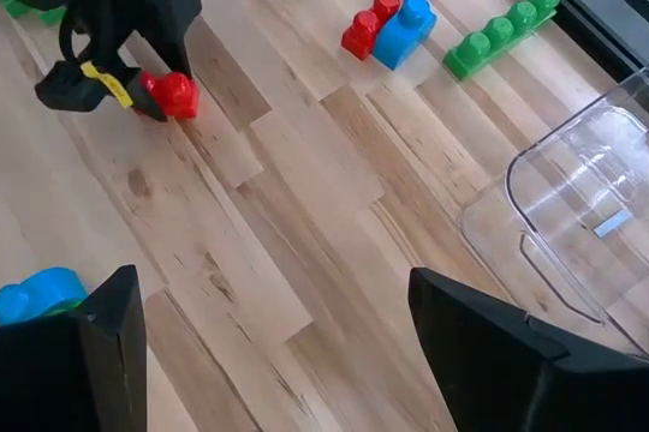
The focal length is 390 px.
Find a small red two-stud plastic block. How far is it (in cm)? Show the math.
Position in the image: (172, 89)
Endpoints: (152, 95), (197, 95)
Size in the image = 197 - 152 = 45 px
Physical size ~ 4.3 cm
Distance = focal length * physical size / size in the image = 390 * 4.3 / 45 = 37.3 cm
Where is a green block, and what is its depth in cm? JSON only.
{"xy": [487, 43], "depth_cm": 38.1}
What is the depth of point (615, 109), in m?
0.402
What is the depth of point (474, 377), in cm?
7.7
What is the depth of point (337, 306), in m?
0.352
